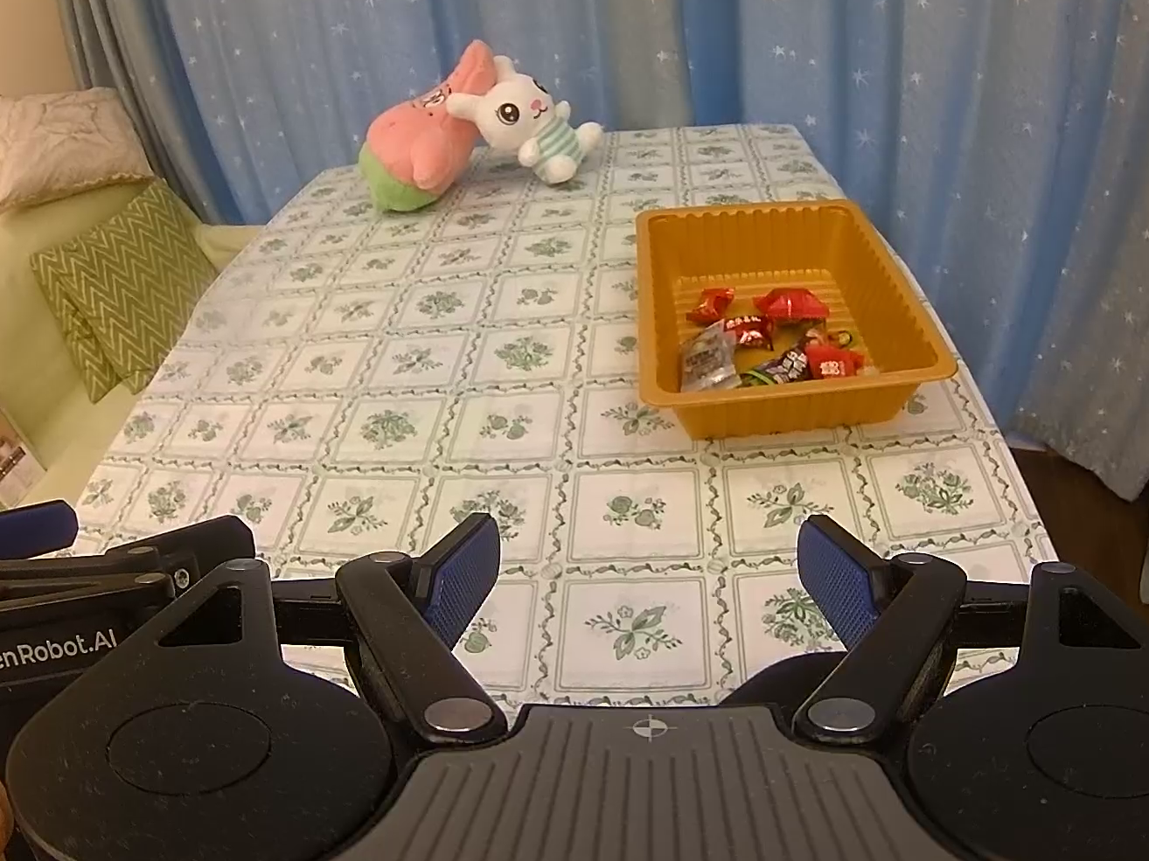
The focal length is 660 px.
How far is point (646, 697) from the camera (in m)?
0.316
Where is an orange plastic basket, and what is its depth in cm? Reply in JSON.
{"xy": [760, 247], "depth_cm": 61.0}
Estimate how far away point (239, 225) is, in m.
1.423
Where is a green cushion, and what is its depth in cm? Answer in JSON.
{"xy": [128, 283], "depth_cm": 107.5}
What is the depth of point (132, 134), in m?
1.146
